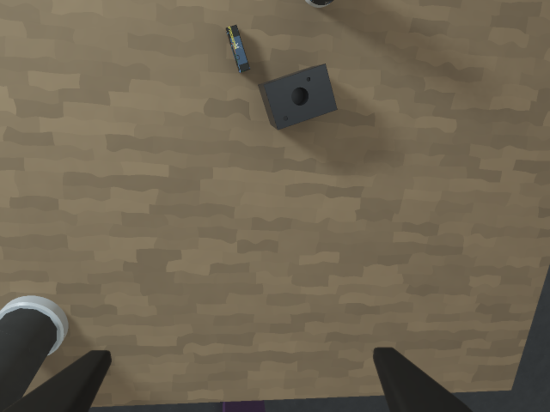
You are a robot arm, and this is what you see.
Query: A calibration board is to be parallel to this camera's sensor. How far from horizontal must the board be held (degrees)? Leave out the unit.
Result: 19
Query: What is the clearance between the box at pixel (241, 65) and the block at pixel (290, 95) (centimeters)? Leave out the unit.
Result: 2.1
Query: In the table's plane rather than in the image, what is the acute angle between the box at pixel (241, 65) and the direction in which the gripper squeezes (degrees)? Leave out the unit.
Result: 73
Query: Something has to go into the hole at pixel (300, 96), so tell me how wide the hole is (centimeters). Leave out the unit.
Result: 2.0
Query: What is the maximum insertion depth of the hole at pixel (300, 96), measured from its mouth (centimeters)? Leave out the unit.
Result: 2.8
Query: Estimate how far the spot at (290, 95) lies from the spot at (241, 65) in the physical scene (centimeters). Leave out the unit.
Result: 7.7
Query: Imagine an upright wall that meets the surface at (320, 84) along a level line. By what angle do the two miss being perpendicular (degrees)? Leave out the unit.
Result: 0
